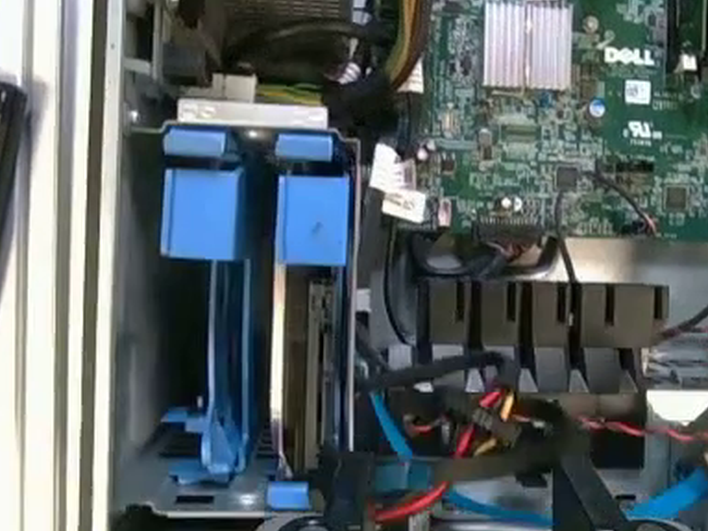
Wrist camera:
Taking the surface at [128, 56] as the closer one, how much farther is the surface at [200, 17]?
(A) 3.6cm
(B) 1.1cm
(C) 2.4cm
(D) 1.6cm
A
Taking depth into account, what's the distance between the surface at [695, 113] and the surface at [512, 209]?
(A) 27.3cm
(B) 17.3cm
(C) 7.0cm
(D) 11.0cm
D
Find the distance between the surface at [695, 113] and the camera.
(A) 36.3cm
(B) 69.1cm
A
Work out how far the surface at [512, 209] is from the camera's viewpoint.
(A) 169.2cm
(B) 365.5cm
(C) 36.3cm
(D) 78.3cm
C
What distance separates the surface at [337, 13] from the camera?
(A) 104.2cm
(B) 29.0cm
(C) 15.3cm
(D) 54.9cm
B
